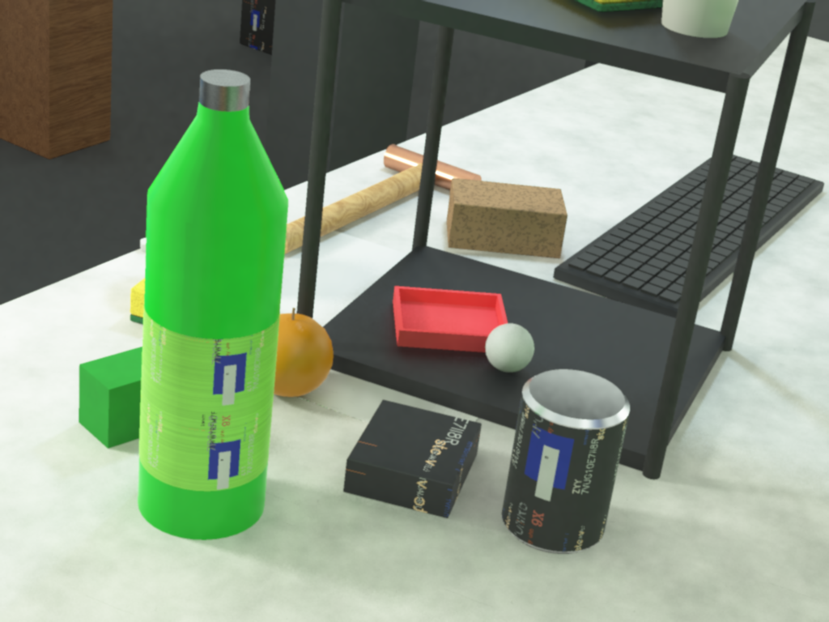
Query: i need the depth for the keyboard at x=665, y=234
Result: 1505 millimetres.
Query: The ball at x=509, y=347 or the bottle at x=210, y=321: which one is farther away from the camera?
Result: The ball.
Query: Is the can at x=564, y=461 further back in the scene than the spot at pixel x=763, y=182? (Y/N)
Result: N.
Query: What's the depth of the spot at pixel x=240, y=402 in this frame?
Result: 958 millimetres.
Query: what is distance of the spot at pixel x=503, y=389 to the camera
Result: 1193 millimetres.
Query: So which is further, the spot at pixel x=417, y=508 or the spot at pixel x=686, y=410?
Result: The spot at pixel x=686, y=410.
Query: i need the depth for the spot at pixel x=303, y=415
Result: 1153 millimetres.
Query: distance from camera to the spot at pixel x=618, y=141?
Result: 1782 millimetres.
